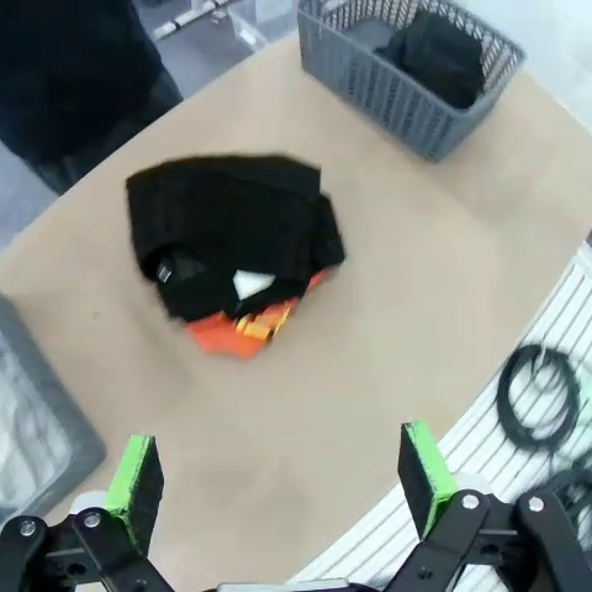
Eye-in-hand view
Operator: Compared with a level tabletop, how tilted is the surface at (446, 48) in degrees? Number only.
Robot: 28
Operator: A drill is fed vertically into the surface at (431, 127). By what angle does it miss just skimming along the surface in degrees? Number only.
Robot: 5
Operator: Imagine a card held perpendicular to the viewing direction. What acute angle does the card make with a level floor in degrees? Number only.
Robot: 17
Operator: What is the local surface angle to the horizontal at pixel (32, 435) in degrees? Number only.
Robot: 61
